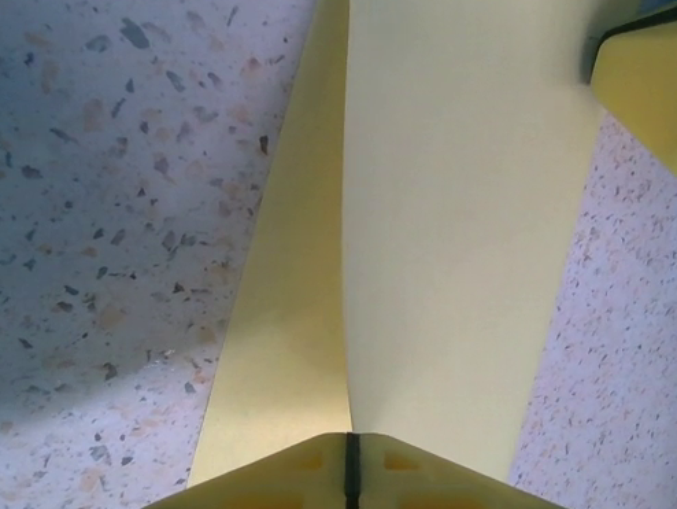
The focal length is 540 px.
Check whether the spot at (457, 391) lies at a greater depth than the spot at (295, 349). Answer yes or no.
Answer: Yes
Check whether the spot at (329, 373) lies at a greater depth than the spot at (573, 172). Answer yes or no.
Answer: No
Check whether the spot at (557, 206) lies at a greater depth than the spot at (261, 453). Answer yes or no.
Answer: Yes
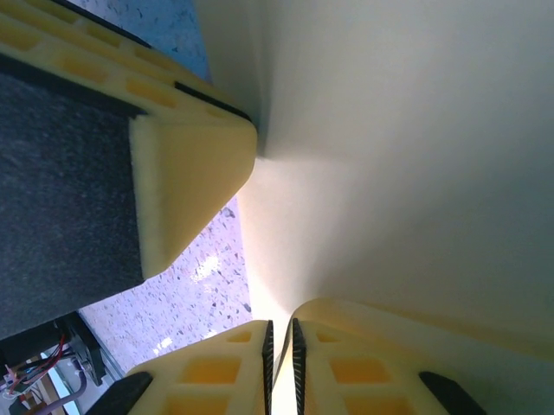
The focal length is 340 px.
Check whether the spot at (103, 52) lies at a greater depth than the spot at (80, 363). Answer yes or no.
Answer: No
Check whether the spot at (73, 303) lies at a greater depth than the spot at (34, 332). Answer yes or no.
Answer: No
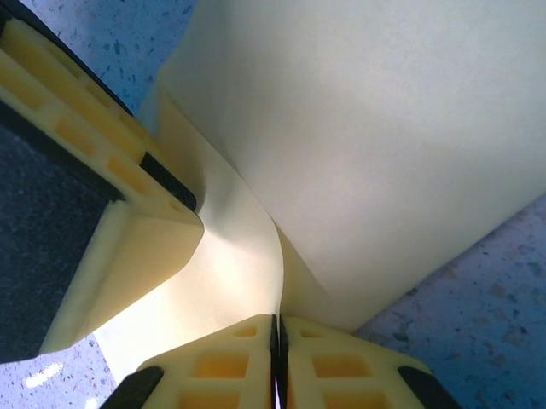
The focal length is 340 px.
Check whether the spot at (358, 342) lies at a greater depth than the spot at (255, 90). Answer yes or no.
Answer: No
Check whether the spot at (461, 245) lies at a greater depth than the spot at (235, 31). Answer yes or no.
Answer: No
